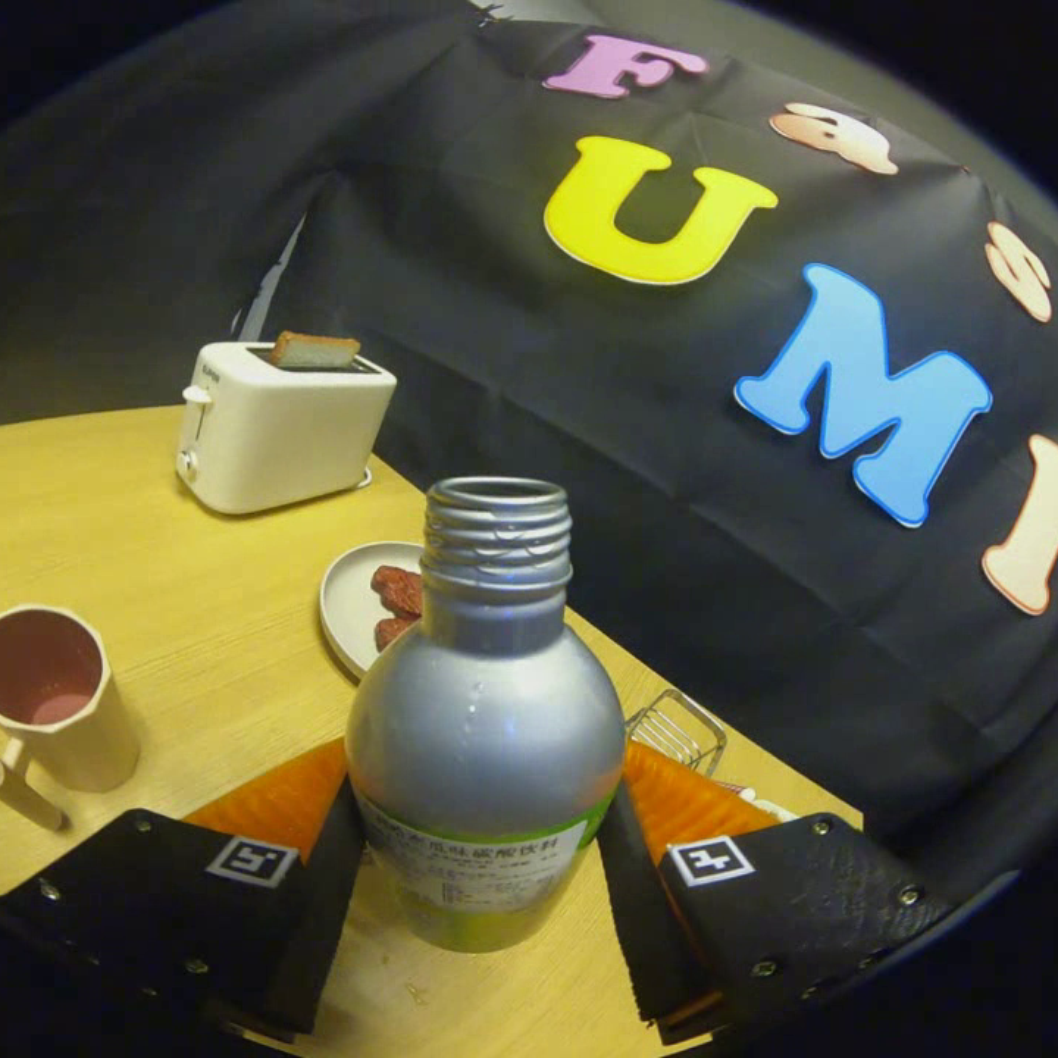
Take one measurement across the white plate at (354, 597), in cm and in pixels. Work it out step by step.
Real size ~ 7.5 cm
Edge pixels: (322, 581), (395, 614)
Size in the image = sqrt((395 - 322)**2 + (614 - 581)**2) = 80 px
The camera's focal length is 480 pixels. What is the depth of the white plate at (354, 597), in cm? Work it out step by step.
Distance from the camera = focal length * real size / size in the image = 480 * 7.5 / 80 = 45.0 cm
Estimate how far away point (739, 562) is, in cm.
57.4
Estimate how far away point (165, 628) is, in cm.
31.6
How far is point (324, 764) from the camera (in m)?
0.12
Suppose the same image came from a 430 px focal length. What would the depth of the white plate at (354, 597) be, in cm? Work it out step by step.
Distance from the camera = focal length * real size / size in the image = 430 * 7.5 / 80 = 40.3 cm
